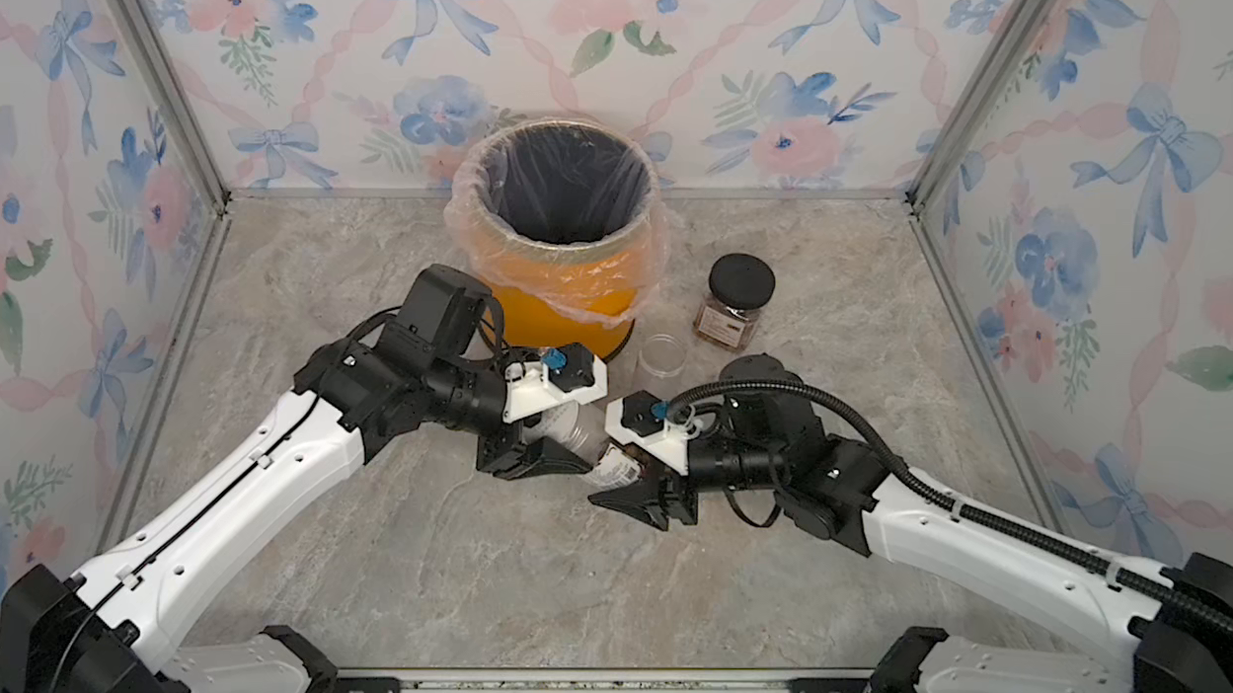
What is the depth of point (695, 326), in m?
1.049
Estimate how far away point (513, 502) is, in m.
0.905
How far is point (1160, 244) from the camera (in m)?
0.801
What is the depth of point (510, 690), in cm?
78.6
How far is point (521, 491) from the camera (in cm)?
91.7
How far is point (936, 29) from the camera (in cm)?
103.8
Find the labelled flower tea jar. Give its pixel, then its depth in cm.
(741, 280), 99.2 cm
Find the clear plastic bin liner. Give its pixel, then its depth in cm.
(534, 206), 102.9 cm
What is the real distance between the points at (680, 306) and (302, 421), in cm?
70.6
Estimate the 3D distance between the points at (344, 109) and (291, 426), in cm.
74.2
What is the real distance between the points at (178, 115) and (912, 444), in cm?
113.0
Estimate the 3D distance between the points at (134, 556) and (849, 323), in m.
0.959
